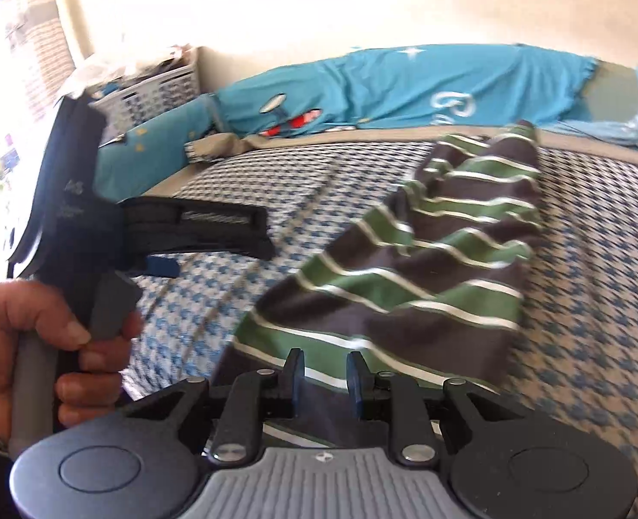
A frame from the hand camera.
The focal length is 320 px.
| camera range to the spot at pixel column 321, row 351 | 20.5 centimeters. |
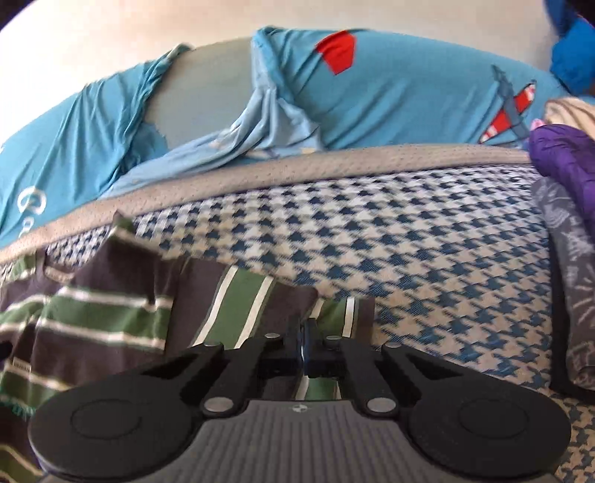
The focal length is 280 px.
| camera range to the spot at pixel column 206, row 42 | 28.5 centimeters. |
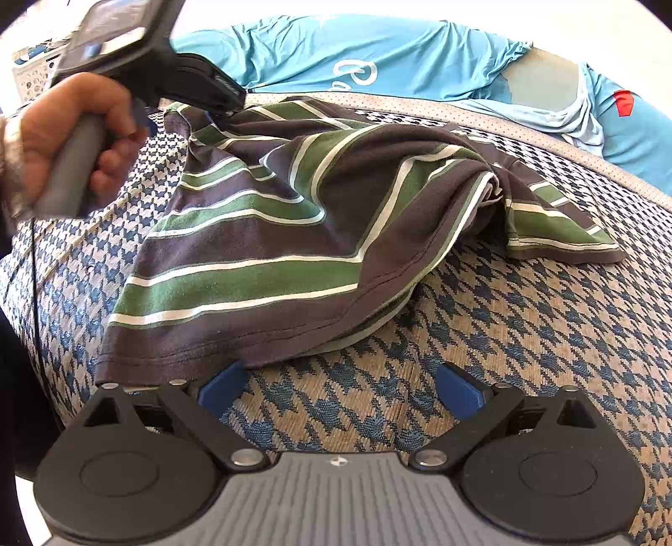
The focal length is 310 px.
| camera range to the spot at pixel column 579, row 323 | 17.1 centimeters. |
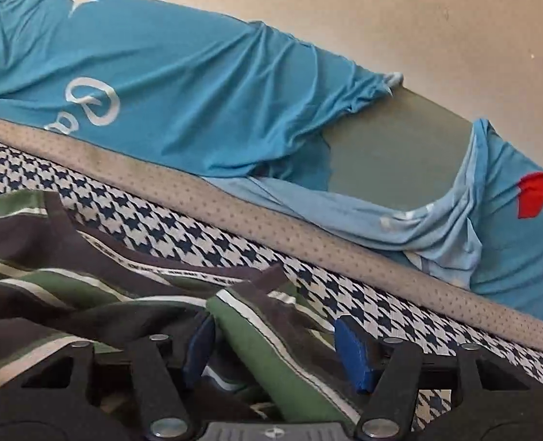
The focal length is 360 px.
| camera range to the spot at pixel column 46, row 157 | 32.1 centimeters. |
